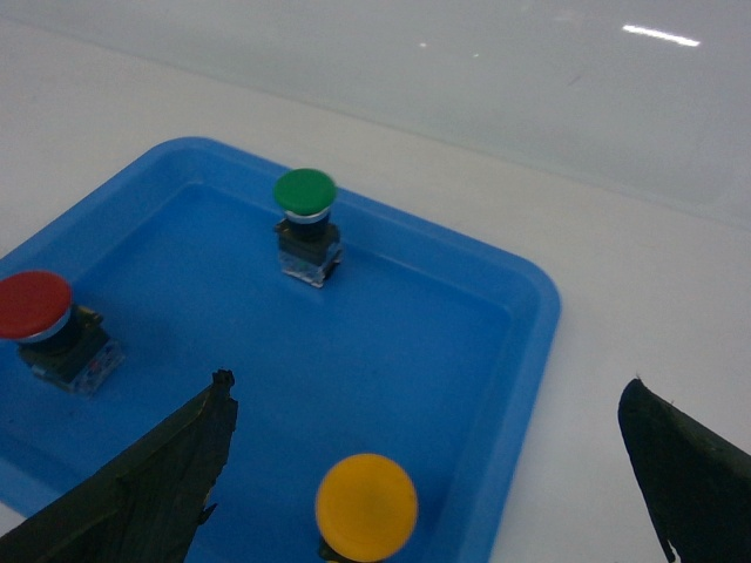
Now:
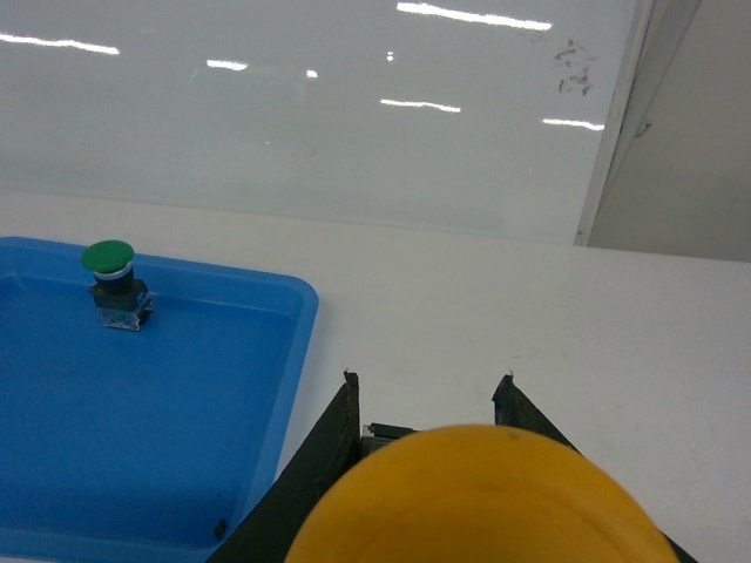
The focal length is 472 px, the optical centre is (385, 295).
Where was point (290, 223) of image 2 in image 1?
[516, 173]
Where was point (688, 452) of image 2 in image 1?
out of view
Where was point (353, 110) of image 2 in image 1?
[656, 24]
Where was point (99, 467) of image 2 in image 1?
[253, 468]
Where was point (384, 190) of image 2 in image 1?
[658, 150]
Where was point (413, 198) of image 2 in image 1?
[699, 169]
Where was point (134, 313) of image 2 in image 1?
[320, 268]
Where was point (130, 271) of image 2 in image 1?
[327, 216]
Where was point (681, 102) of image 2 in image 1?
out of view
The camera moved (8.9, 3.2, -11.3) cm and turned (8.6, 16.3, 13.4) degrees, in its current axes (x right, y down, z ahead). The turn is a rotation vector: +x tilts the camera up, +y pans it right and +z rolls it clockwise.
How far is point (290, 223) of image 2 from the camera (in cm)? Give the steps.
Same point in image 1: (516, 173)
Lens distortion: small
Corrected for the turn = (516, 173) rotated by (-8.6, -16.3, -13.4) degrees = (356, 238)
Disparity in x = 356 − 290 = 66 px
Pixels from centre = 356 − 385 = -29 px
Depth = (focal length × move right − pixels from centre × move ahead) / disparity = (472 × 8.9 − (-29) × (-11.3)) / 66 = (4200.8 − 327.7) / 66 = 3873.1 / 66 = 58.7 cm
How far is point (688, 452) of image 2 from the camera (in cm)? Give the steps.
Same point in image 1: out of view, so can't triangulate
Depth ≈ 40.0 cm
